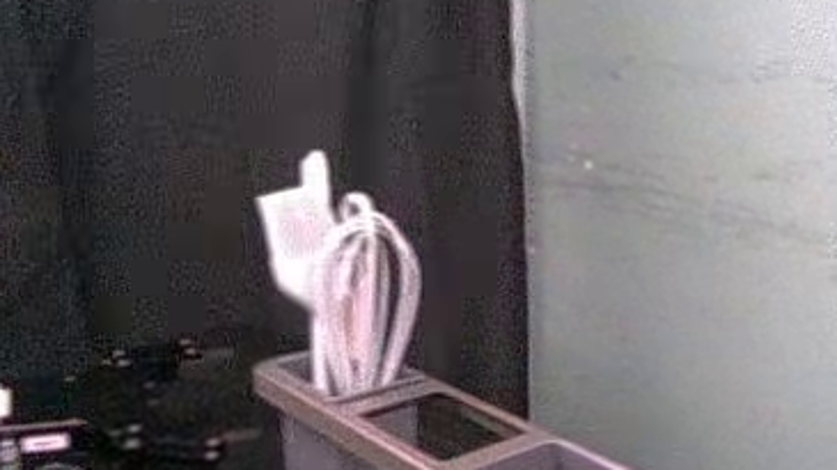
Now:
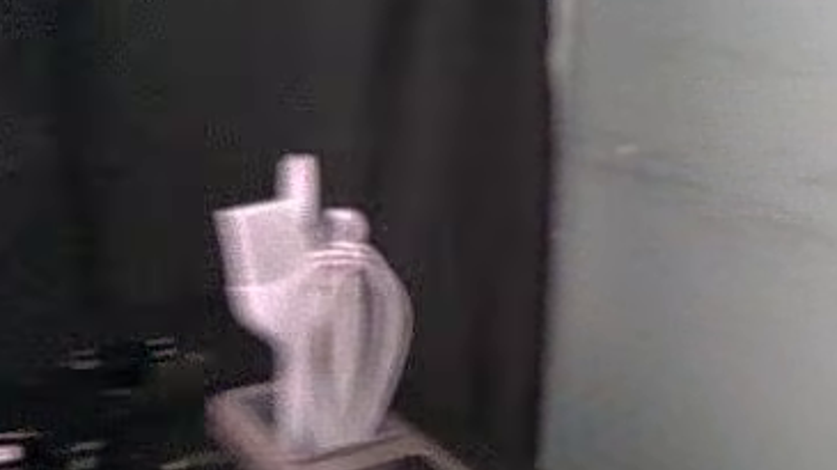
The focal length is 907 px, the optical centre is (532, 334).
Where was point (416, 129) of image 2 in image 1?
[392, 158]
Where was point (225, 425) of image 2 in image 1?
[266, 386]
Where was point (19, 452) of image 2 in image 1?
[67, 440]
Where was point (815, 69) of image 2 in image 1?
[754, 74]
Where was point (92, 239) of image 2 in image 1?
[95, 278]
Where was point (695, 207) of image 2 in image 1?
[657, 210]
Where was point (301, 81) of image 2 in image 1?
[283, 119]
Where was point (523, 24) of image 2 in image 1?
[485, 55]
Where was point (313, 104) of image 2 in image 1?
[295, 140]
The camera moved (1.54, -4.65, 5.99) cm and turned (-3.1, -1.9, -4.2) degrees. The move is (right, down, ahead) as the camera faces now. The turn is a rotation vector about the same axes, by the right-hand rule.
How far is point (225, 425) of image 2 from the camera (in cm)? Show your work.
In image 1: (266, 386)
Lens distortion: small
Corrected for the turn = (266, 386) rotated by (3.1, 1.9, 4.2) degrees = (297, 318)
Parallax in y = 318 - 425 = -107 px
Pixels from centre = 318 - 334 = -16 px
Depth = (focal length · move down - pixels from centre · move ahead) / parallax = (907 · (-4.65) - (-16) · 5.99) / (-107) = (-4217.55 - (-95.84)) / (-107) = -4121.71 / (-107) = 38.5 cm
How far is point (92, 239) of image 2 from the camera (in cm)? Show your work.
In image 1: (95, 278)
Lens distortion: small
Corrected for the turn = (95, 278) rotated by (3.1, 1.9, 4.2) degrees = (136, 199)
Parallax in x = 136 - 92 = 44 px
Pixels from centre = 136 - 532 = -396 px
Depth = (focal length · move right - pixels from centre · move ahead) / parallax = (907 · 1.54 - (-396) · 5.99) / 44 = (1396.78 - (-2372.04)) / 44 = 3768.82 / 44 = 85.7 cm
